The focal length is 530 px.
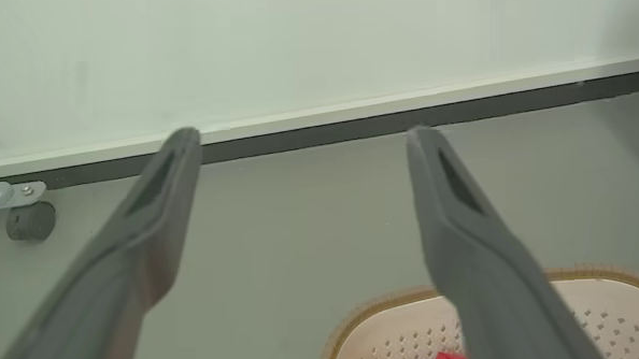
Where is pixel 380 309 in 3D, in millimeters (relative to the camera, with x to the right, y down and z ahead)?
(51, 106, 444)

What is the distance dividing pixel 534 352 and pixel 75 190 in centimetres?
82.2

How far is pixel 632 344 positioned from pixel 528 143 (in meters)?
0.359

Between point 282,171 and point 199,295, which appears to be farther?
point 282,171

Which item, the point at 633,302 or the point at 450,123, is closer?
the point at 633,302

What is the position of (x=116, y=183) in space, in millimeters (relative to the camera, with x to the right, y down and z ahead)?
(-308, 5, 787)

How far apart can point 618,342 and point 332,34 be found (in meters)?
0.468

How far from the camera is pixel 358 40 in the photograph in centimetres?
69.5

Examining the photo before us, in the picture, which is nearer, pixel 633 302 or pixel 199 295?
pixel 633 302

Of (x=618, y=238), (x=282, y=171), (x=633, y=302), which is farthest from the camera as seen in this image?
(x=282, y=171)

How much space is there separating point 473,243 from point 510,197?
65.3 centimetres

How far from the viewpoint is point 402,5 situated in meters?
0.670

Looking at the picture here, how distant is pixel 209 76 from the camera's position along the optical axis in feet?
2.318

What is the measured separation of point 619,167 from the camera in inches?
27.99

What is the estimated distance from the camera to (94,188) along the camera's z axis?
78.8 cm

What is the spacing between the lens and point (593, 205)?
0.672 meters

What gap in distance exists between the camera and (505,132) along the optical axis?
0.783 m

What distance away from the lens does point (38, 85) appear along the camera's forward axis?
68.1cm

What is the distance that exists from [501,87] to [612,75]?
0.568ft

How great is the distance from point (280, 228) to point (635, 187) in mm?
467

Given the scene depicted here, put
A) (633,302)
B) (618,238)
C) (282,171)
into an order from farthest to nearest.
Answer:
(282,171) > (618,238) > (633,302)

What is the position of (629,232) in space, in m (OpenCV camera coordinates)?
(0.376, 0.063, 0.639)

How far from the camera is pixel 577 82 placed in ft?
2.557
